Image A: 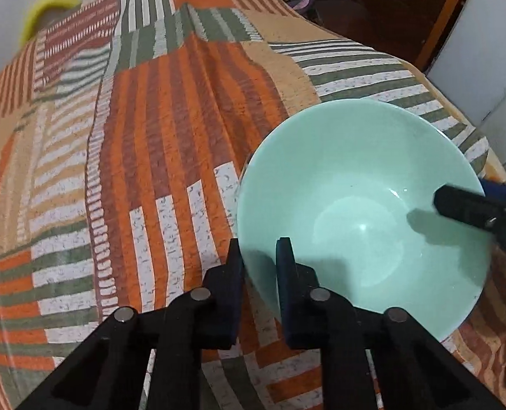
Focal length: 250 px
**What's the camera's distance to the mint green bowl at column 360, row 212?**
about 0.158m

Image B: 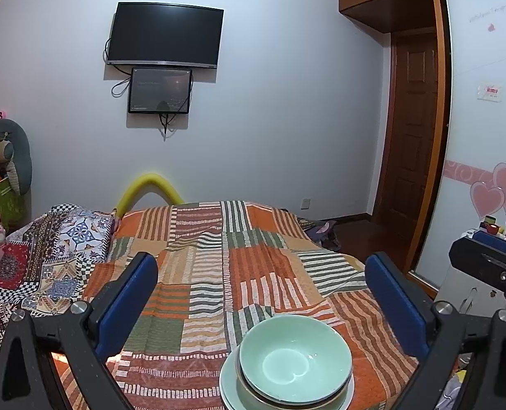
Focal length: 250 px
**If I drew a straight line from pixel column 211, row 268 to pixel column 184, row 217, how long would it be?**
about 0.373m

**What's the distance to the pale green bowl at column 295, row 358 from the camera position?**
about 0.321m

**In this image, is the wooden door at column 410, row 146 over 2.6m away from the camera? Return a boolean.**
false

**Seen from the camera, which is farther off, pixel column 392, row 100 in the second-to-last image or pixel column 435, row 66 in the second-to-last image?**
pixel column 435, row 66 in the second-to-last image

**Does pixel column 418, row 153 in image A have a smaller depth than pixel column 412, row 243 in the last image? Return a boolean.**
true

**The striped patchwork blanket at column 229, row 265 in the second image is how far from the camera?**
about 0.660m

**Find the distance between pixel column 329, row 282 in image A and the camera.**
about 0.147m

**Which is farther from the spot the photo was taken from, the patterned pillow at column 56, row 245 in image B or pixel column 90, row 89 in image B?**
pixel column 90, row 89 in image B

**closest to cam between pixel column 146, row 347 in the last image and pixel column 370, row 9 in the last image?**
pixel column 146, row 347 in the last image

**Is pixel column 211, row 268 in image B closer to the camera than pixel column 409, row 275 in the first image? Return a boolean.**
false

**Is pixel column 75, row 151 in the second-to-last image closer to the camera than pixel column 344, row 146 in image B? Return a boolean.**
true

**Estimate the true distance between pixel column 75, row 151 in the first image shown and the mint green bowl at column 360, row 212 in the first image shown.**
about 0.249m

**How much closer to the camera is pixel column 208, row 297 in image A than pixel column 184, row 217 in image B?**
0.881m

